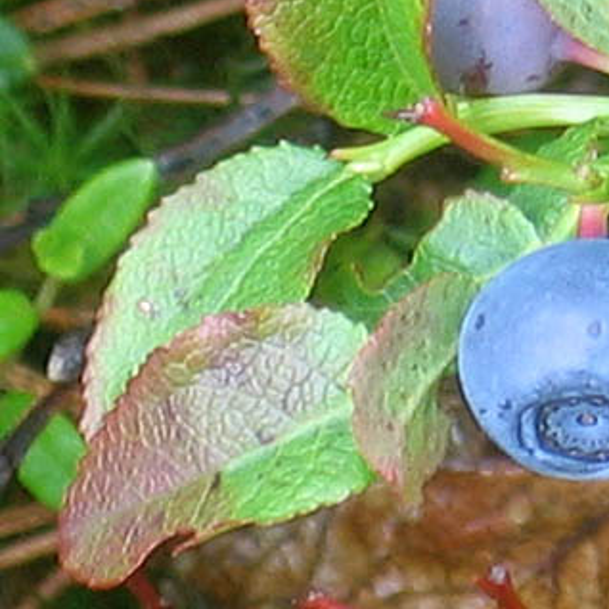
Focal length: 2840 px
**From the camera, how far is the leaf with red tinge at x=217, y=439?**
About 9.0 cm

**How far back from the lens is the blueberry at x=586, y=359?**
About 8.2 cm

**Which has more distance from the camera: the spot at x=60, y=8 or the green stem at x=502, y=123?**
The spot at x=60, y=8

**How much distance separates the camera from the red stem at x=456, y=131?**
About 8.4 cm

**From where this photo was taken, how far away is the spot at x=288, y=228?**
About 9.0 cm

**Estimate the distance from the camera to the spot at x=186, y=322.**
About 9.1 cm

